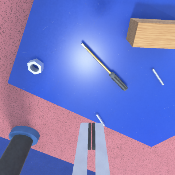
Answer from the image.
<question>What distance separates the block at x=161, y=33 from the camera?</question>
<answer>Close to 0.161 m.</answer>
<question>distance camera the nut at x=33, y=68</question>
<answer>0.247 m, roughly.</answer>
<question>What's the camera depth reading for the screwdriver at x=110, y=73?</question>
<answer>0.243 m, roughly.</answer>
